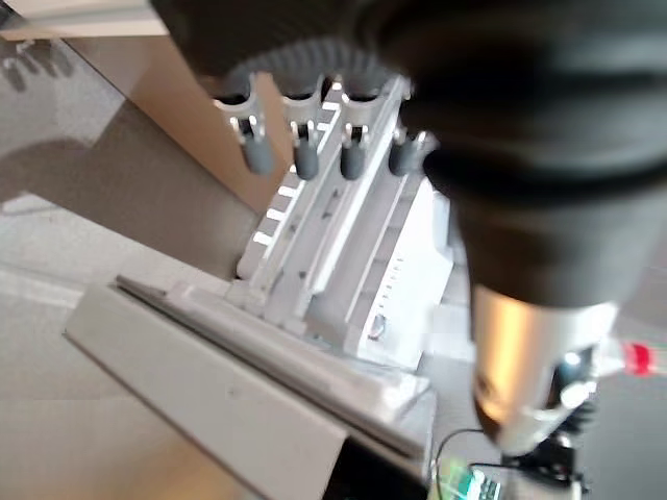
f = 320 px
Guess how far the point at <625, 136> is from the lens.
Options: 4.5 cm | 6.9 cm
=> 4.5 cm
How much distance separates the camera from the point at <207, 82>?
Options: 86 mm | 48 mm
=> 86 mm
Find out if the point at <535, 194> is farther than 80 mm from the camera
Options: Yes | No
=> No
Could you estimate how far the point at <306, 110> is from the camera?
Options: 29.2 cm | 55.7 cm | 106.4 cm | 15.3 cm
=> 15.3 cm
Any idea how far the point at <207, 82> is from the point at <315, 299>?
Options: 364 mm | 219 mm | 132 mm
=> 219 mm
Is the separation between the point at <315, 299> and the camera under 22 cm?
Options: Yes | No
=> No
